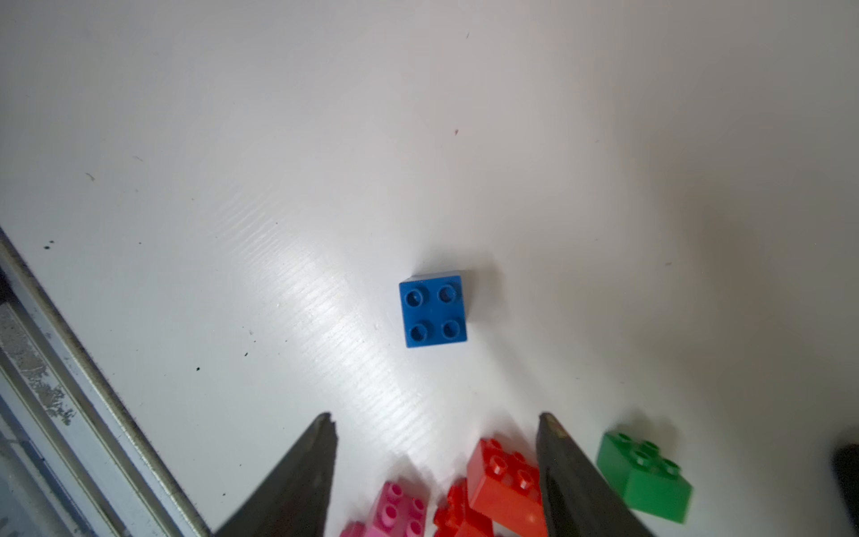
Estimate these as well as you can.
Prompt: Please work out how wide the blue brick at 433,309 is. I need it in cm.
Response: about 3.2 cm

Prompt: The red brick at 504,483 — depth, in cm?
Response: about 16.3 cm

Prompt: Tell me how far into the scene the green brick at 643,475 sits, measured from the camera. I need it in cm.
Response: about 15.6 cm

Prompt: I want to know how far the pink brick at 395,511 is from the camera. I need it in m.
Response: about 0.172 m

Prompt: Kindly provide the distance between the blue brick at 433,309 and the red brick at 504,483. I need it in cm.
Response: about 9.9 cm

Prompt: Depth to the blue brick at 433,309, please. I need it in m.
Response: about 0.152 m

